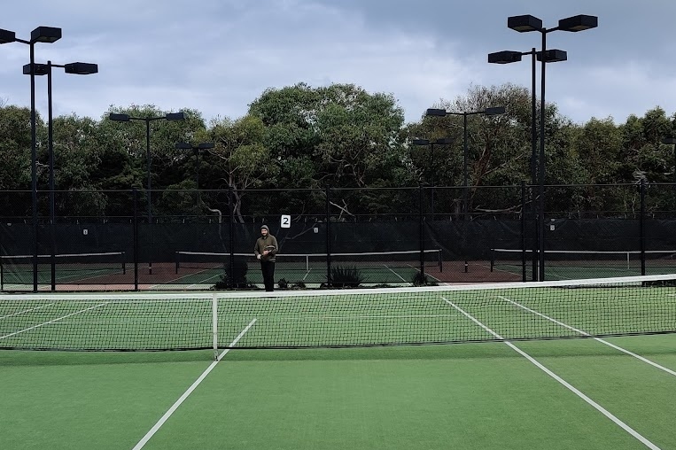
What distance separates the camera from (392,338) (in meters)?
12.6

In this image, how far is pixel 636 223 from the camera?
27338mm

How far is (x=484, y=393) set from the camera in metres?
8.61

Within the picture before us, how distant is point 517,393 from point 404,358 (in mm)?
2453

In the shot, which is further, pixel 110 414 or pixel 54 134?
pixel 54 134

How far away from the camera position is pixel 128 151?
47.2 m

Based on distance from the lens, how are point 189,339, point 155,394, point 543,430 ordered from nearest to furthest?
point 543,430, point 155,394, point 189,339

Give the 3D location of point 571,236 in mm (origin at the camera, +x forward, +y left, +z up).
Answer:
(27397, -6985, -359)

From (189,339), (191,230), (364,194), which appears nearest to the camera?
(189,339)

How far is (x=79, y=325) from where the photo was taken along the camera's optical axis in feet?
47.5

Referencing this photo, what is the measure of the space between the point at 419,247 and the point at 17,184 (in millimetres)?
26709

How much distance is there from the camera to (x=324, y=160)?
4624 cm

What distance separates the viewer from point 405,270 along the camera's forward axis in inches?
1077

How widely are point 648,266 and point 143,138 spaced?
28.7 meters

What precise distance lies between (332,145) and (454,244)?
66.7ft

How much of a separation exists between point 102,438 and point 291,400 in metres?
2.03

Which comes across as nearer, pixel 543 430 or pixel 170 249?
pixel 543 430

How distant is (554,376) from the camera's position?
951 centimetres

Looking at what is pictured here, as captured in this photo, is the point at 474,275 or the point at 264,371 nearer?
the point at 264,371

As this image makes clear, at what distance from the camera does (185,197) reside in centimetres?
4259

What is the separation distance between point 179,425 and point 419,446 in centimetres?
202

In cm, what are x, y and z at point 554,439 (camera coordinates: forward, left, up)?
(683, -161, -161)

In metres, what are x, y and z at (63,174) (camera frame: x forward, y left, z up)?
(43.59, 13.73, 2.51)
